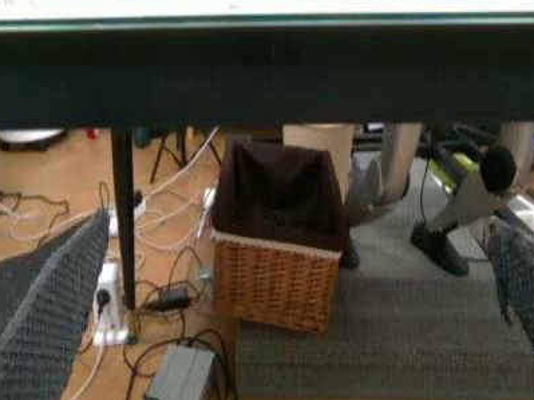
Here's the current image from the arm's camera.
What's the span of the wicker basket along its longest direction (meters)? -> 0.285 meters
